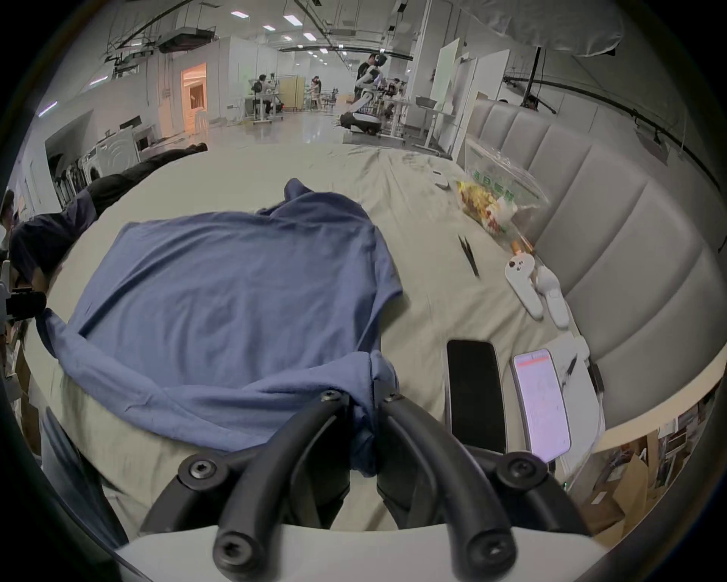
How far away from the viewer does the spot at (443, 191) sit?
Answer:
Looks like 0.560 m.
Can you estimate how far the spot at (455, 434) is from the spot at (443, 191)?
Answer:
Roughly 0.599 m in a straight line.
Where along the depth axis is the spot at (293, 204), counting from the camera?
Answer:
It's roughly 0.351 m from the lens.
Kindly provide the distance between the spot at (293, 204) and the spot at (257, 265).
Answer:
Close to 0.131 m.
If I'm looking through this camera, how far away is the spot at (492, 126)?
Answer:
0.528 m from the camera.
